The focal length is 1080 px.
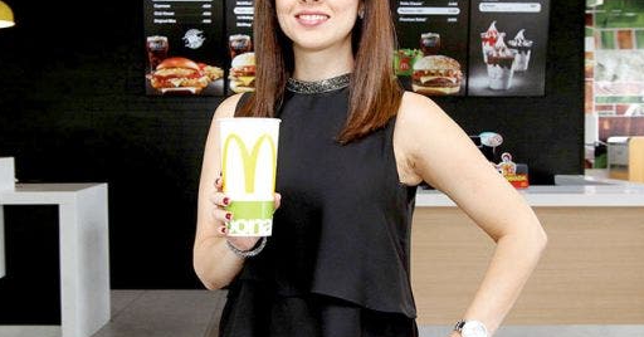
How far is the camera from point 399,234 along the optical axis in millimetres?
1398

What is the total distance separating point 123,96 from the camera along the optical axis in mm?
8327

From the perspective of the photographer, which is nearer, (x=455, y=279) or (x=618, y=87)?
(x=455, y=279)

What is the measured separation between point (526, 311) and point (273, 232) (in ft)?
16.5

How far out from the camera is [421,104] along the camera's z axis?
1.42 meters

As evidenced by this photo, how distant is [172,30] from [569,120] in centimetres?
313

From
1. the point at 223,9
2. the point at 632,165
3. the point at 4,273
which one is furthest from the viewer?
the point at 632,165

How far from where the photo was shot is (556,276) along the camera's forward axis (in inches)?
244

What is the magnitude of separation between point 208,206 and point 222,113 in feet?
0.45

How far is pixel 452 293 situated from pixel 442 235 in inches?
13.5

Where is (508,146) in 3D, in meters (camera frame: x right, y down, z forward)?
(1.45, -0.17, 8.38)

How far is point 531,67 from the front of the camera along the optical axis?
27.1 ft

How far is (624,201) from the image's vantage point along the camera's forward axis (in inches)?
243

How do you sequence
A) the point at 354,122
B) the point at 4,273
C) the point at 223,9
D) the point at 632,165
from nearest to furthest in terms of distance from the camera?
the point at 354,122 → the point at 4,273 → the point at 223,9 → the point at 632,165

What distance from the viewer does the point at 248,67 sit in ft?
26.9

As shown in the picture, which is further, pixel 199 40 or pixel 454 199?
pixel 199 40

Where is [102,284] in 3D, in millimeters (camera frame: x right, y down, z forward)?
(-1371, 727, 6691)

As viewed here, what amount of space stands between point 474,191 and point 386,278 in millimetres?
180

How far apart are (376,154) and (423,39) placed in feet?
22.7

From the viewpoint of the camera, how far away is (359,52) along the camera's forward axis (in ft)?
4.61

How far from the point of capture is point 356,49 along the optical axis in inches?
57.3

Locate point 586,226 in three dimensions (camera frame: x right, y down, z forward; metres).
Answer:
(1.52, 0.34, 6.21)

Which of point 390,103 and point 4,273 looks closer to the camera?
point 390,103
